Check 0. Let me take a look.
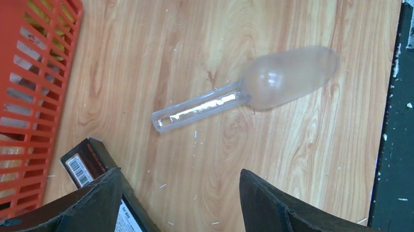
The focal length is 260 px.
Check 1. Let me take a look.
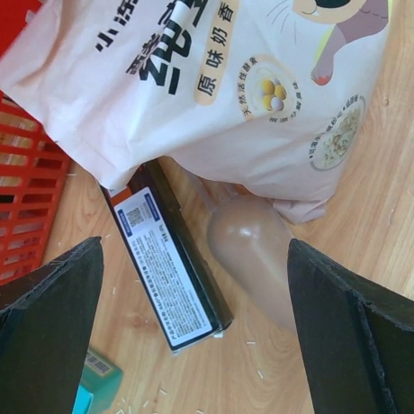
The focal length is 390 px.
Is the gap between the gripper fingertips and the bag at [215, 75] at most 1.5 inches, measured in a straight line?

No

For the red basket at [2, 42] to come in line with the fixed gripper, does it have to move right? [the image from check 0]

Yes

